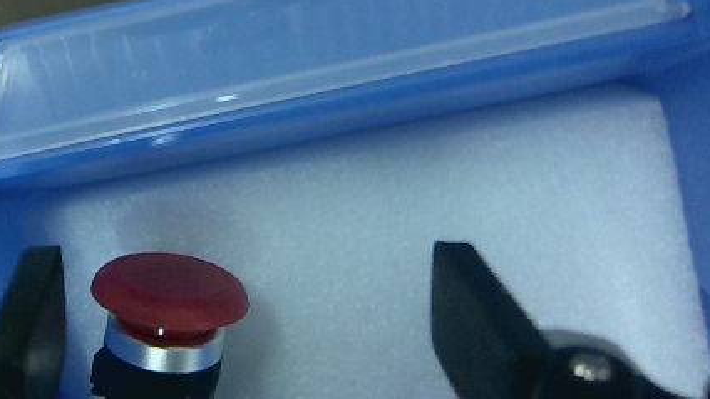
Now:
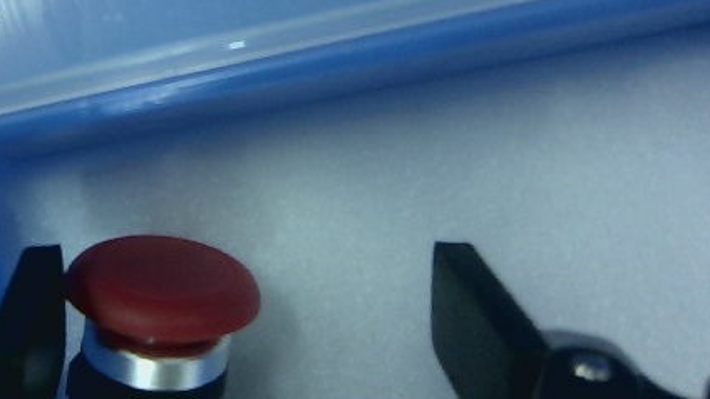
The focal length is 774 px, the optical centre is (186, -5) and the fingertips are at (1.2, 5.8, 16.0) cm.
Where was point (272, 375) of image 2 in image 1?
[259, 372]
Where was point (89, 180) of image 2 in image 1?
[110, 207]
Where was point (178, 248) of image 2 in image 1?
[182, 262]
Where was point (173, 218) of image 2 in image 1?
[179, 239]
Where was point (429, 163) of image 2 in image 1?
[385, 194]
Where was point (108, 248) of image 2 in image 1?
[124, 262]
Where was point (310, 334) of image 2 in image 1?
[291, 336]
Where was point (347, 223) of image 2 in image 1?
[320, 243]
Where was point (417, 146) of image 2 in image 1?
[379, 179]
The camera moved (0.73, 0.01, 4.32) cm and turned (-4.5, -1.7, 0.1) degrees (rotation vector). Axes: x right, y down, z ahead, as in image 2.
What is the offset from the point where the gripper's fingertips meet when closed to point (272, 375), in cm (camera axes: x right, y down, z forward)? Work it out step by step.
Match in image 1: (259, 372)
Lens distortion: small
With the camera's turn undone = (259, 372) rotated by (4.5, 1.7, -0.1) degrees = (280, 300)
Disparity in y = 300 - 375 = -75 px
Pixels from centre = 300 - (-5) = 305 px
Depth = (focal length × move down - pixels from centre × move ahead) / disparity = (774 × 0.01 - 305 × 4.32) / (-75) = (7.74 - 1317.6) / (-75) = -1309.86 / (-75) = 17.5 cm
Right of the camera = (x - centre x) × depth / focal length = (272 - 186) × 17.5 / 774 = 1.9 cm
Down from the camera = (y - centre y) × depth / focal length = (375 - (-5)) × 17.5 / 774 = 8.6 cm
Offset = (right, down, depth) - fingertips = (1.9, 8.6, 17.5) - (1.2, 5.8, 16.0) = (0.7, 2.8, 1.5) cm
Between the fingers? no
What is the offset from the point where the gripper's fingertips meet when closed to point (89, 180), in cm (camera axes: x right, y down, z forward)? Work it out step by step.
Match in image 1: (110, 207)
Lens distortion: small
With the camera's turn undone = (110, 207) rotated by (4.5, 1.7, -0.1) degrees = (135, 143)
Disparity in x = 135 - 89 = 46 px
Pixels from centre = 135 - 186 = -51 px
Depth = (focal length × move right - pixels from centre × move ahead) / disparity = (774 × 0.73 - (-51) × 4.32) / 46 = (565.02 - (-220.32)) / 46 = 785.34 / 46 = 17.1 cm
Right of the camera = (x - centre x) × depth / focal length = (89 - 186) × 17.1 / 774 = -2.1 cm
Down from the camera = (y - centre y) × depth / focal length = (180 - (-5)) × 17.1 / 774 = 4.1 cm
Offset = (right, down, depth) - fingertips = (-2.1, 4.1, 17.1) - (1.2, 5.8, 16.0) = (-3.3, -1.7, 1.1) cm
Between the fingers? maybe
